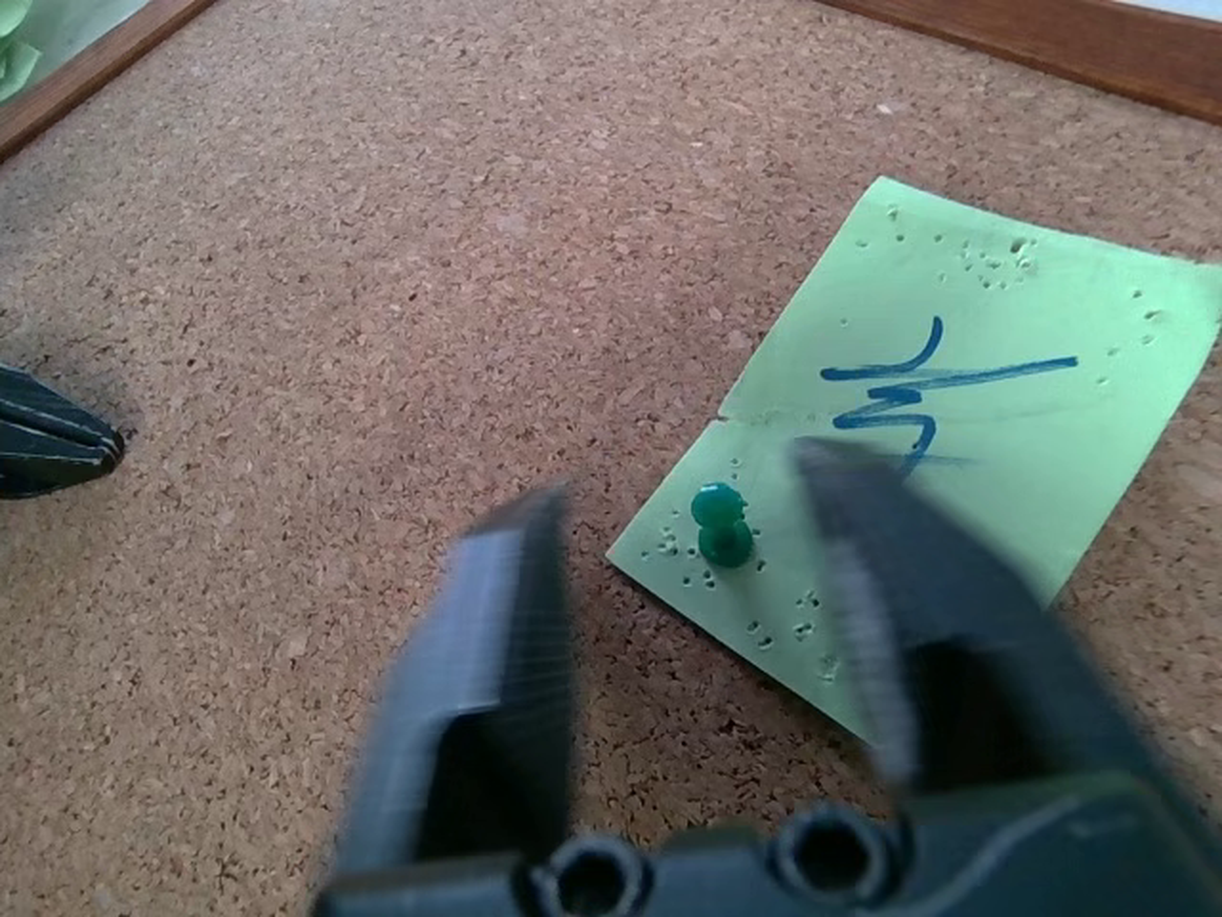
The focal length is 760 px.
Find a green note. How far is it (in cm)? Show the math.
Location: (955, 423)
Edges: (779, 317), (1091, 541)
Size in the image = sqrt((1091 - 779)^2 + (541 - 317)^2) = 384 px
Real size ≈ 5.7 cm
Depth = focal length * real size / size in the image = 760 * 5.7 / 384 = 11.3 cm
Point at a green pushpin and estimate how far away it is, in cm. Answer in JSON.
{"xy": [720, 526], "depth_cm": 10.4}
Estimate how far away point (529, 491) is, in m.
0.12
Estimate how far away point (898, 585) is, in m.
0.07
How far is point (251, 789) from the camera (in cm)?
10.8
